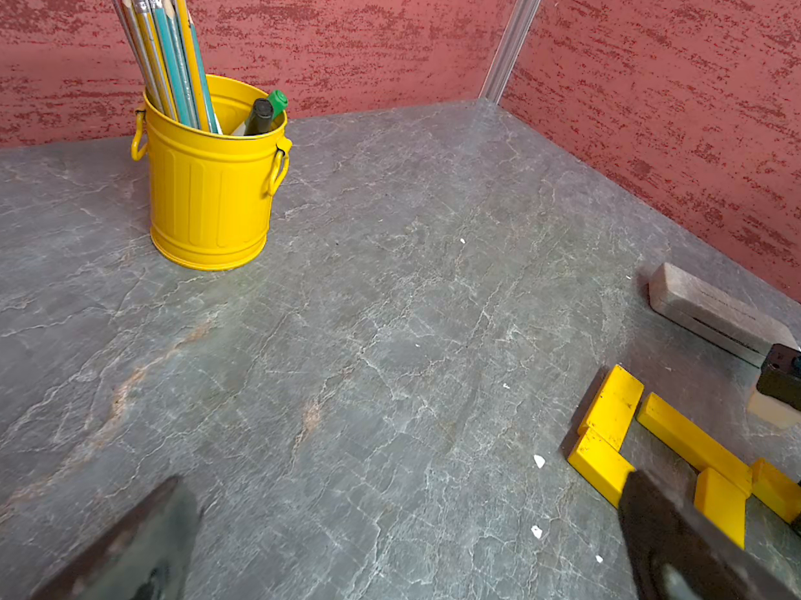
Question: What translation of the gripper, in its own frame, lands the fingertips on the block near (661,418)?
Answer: 22.0 centimetres right, 20.9 centimetres down and 21.3 centimetres forward

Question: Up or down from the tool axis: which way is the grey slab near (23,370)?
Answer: down

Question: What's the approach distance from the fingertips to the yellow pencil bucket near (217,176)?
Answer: around 23.3 centimetres

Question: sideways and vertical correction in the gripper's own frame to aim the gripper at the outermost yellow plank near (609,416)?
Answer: 16.7 centimetres right and 19.5 centimetres down

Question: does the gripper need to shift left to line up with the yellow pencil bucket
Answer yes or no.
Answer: yes

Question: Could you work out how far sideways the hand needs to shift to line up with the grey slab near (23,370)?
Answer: 22.9 centimetres left

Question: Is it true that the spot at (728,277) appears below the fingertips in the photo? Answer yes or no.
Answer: no

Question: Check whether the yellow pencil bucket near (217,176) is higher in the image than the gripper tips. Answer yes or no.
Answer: yes

